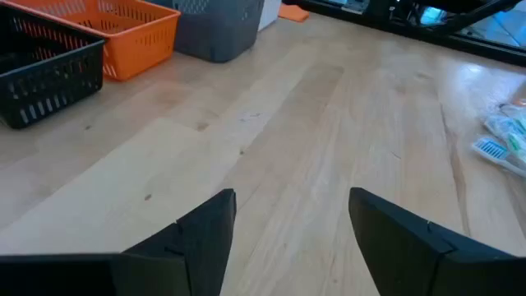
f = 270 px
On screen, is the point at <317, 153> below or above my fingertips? above
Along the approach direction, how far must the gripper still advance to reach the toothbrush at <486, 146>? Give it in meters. 0.161 meters
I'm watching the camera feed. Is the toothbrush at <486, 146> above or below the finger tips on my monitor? above
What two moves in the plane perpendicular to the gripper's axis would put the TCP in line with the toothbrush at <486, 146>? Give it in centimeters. right by 21.8 centimeters; down by 3.3 centimeters
